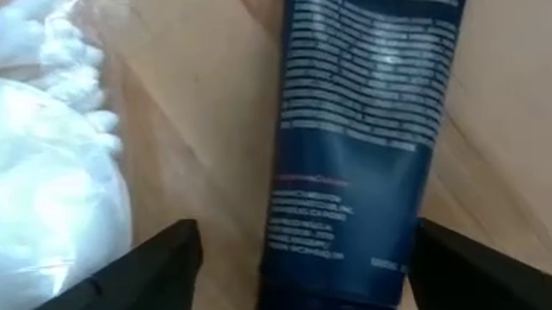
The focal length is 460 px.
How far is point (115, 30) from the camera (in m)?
0.10
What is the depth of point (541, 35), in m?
0.11
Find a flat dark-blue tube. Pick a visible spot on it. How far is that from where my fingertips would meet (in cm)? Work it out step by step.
Where the fingertips would meet: at (310, 244), depth ≈ 10.9 cm
Flat dark-blue tube: at (359, 157), depth ≈ 9.0 cm
Ahead = object depth − fingertip depth = 9.0 − 10.9 = -1.9 cm
Right of the fingertips ≈ 0.8 cm
Down from the fingertips ≈ -2.0 cm
Distance = √(ahead² + right² + down²) = √((-1.9)² + 0.8² + (-2.0)²) = 2.9 cm
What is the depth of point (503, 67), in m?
0.11
